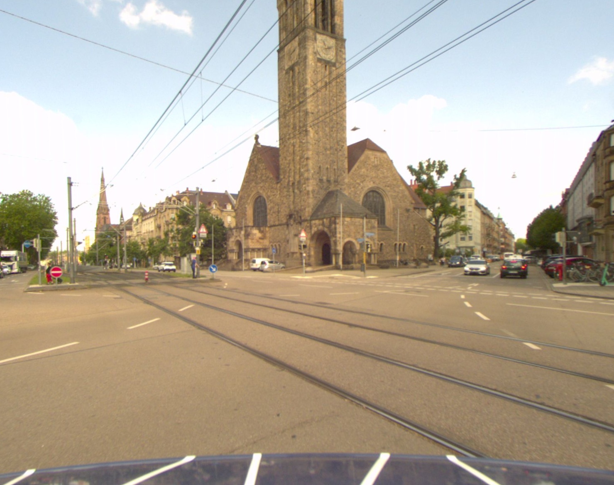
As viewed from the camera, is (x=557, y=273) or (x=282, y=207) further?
(x=282, y=207)

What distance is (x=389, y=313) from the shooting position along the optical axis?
1280 cm

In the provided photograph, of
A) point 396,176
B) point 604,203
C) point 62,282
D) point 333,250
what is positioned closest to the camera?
point 62,282

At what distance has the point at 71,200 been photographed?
24.5m

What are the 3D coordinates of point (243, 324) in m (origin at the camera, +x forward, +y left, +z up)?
(9.43, 1.72, -2.10)

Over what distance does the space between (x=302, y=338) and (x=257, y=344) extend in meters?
1.12

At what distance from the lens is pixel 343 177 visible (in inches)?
2177

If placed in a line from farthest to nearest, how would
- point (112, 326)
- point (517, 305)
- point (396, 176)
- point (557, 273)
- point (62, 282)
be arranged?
point (396, 176), point (557, 273), point (62, 282), point (517, 305), point (112, 326)

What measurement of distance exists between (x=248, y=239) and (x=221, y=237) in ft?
48.9

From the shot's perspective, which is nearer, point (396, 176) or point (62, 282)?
point (62, 282)

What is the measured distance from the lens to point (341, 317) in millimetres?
11653

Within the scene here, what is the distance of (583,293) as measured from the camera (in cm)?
2156

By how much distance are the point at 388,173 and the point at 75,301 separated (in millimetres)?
55122

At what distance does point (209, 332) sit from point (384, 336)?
3.97 meters

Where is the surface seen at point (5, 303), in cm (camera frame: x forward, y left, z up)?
(1474, 1325, -261)

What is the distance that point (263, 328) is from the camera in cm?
947

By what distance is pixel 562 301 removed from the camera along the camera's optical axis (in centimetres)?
1785

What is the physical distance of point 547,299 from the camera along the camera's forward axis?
18872 mm

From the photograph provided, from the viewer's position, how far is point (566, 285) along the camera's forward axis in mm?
23613

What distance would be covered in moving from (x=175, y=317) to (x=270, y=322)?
2906 mm

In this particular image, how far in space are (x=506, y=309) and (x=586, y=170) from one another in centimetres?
7529

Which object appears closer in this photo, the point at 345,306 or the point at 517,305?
the point at 345,306

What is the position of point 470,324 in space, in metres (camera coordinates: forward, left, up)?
(10.91, -4.33, -2.25)
